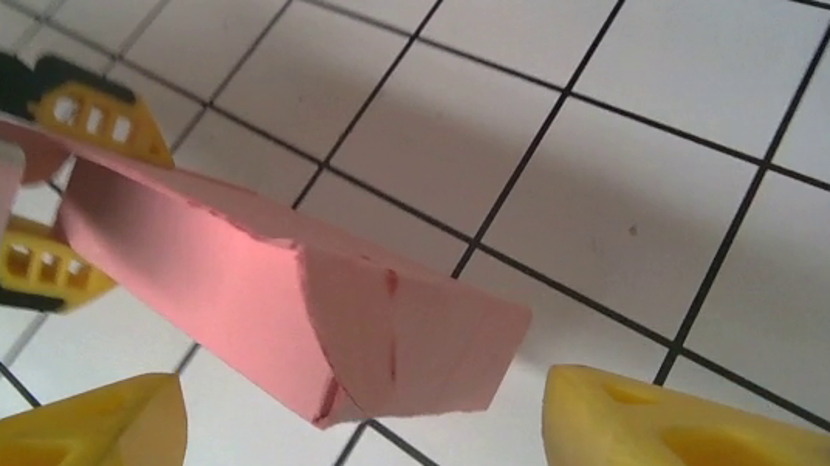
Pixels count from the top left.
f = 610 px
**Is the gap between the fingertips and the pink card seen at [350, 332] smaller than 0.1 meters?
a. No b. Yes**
b

